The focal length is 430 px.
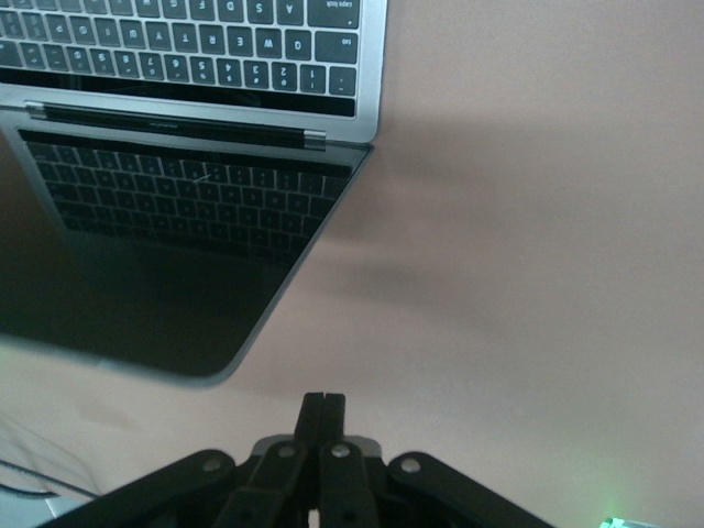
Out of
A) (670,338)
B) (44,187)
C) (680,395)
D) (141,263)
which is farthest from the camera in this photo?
(680,395)

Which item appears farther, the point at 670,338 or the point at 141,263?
the point at 670,338

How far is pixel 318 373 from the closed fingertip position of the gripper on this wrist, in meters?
0.23

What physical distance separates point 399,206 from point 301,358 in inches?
6.88

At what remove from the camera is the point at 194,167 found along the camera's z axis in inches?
9.46

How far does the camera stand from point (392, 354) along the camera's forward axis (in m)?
0.36

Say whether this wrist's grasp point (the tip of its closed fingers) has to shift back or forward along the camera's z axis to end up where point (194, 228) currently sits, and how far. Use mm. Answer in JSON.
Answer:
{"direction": "forward", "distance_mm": 20}

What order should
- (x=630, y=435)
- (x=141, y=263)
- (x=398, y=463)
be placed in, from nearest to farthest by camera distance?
(x=398, y=463) < (x=141, y=263) < (x=630, y=435)

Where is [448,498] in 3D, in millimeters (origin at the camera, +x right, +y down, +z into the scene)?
(21, 53, 96)

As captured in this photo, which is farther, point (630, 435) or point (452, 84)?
point (630, 435)

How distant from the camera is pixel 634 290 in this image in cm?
28.9

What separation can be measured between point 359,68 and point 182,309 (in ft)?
0.61

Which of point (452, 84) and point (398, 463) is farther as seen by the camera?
point (452, 84)

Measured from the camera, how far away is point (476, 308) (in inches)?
12.73

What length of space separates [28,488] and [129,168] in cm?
68.9

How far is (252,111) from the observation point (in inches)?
11.04

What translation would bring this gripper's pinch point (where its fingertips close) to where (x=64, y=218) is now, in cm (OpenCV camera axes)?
(-12.0, -8.1, 2.6)

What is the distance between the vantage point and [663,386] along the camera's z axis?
0.32 meters

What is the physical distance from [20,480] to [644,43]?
35.65 inches

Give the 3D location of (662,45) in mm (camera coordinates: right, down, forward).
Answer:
(163, -116, 223)

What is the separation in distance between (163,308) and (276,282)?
3.8 cm

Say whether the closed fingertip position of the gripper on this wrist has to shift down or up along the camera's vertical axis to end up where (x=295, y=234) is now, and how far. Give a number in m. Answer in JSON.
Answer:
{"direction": "up", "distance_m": 0.073}

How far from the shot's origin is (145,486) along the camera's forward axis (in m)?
0.10

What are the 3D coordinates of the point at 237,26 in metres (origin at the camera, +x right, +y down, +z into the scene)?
(-0.072, -0.145, 0.257)

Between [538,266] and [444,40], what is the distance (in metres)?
0.16

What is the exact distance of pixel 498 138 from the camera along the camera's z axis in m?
0.26

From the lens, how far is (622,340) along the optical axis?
1.015 ft
